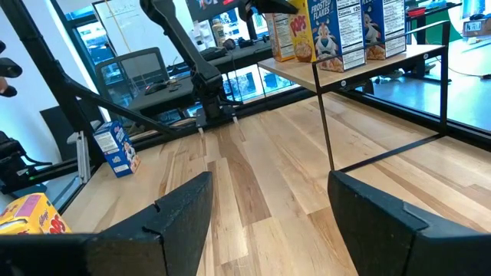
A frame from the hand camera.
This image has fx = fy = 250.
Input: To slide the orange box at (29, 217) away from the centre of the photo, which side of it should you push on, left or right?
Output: Right
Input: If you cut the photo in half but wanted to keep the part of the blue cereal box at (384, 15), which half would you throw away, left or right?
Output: Left
